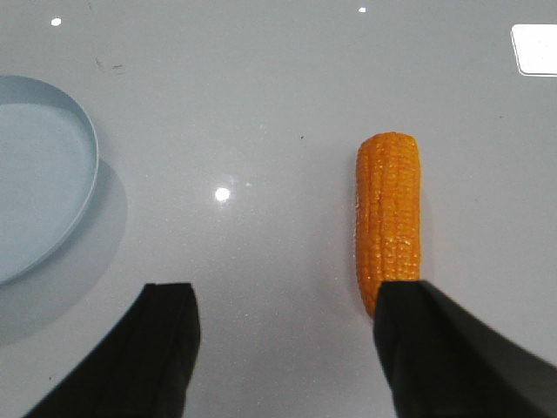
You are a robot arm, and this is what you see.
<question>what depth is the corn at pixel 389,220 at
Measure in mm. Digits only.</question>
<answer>272</answer>
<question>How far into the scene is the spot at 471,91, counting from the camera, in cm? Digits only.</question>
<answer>37.1</answer>
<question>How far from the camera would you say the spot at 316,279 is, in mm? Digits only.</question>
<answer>299</answer>
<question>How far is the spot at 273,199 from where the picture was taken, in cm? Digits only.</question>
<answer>33.3</answer>
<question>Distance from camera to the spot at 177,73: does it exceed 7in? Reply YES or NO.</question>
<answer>YES</answer>
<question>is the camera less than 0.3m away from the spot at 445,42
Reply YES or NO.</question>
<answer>NO</answer>
